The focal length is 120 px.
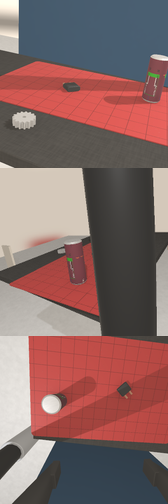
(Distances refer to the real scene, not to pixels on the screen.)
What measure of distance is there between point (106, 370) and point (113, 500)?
1.934 feet

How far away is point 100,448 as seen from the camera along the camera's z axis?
3.559 feet

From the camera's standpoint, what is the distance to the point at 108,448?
1.108 m

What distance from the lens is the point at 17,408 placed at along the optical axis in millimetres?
1389

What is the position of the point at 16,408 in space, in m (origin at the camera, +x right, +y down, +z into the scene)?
(-0.779, -0.130, 1.388)

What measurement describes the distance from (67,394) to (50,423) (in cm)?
13.3

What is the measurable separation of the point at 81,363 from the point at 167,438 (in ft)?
1.533

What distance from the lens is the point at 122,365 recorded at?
1.368ft

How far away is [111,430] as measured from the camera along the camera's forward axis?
1.561 ft

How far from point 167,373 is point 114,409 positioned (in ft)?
0.782

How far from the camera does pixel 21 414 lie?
1.405 meters

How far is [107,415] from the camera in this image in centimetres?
46.0

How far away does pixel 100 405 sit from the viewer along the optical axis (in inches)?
17.73

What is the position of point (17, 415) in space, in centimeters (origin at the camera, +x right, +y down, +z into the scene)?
(-77.4, -4.8, 140.9)

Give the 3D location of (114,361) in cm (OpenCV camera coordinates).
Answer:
(11.1, -20.9, 41.3)

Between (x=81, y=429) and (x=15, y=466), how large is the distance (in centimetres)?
152.1

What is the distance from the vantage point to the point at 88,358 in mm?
410

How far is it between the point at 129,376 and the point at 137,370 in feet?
0.117
